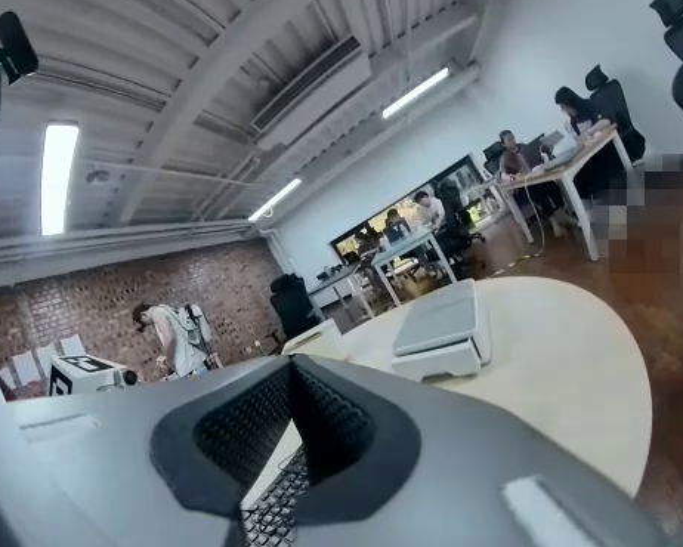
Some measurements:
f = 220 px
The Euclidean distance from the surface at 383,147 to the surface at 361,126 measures 2 feet.
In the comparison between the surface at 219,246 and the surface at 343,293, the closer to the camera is the surface at 219,246.
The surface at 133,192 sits 5 feet from the camera.
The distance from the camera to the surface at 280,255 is 16 feet.
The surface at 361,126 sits 12 feet from the camera.
